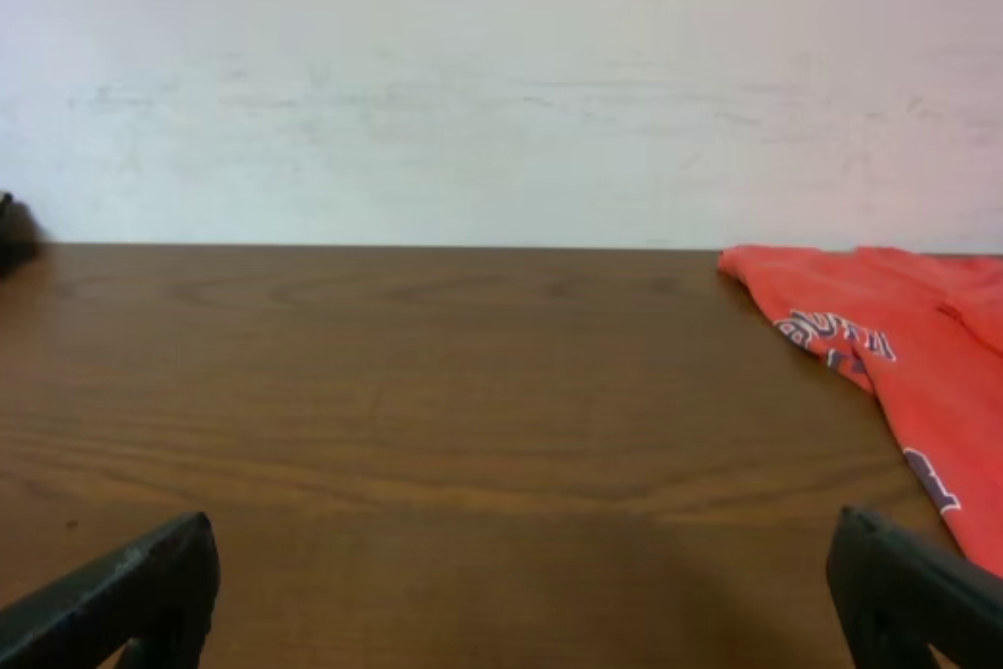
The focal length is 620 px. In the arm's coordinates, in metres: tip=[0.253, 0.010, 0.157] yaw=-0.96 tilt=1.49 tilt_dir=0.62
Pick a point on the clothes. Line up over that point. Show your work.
Clothes: at (984, 392)
Where the gripper would land: below the image
Offset right in the image: about 0.288 m
Offset up in the image: about 0.261 m
Image right, in the arm's axes = (cos(yaw), sin(yaw)) = (cos(-0.96), sin(-0.96)) = (0.574, -0.819)
Image up, in the arm's axes = (-sin(yaw), cos(yaw)) = (0.819, 0.574)
Move = offset right * image right + offset up * image up = 0.288 * (0.574, -0.819) + 0.261 * (0.819, 0.574) = (0.379, -0.086) m
Goal = tip + move = (0.253, 0.010) + (0.379, -0.086) = (0.632, -0.076) m
Distance to move = sqrt(0.379^2 + (-0.086)^2) = 0.389 m
Already lined up (within 0.02 m)? 0.389 >= 0.02, so no
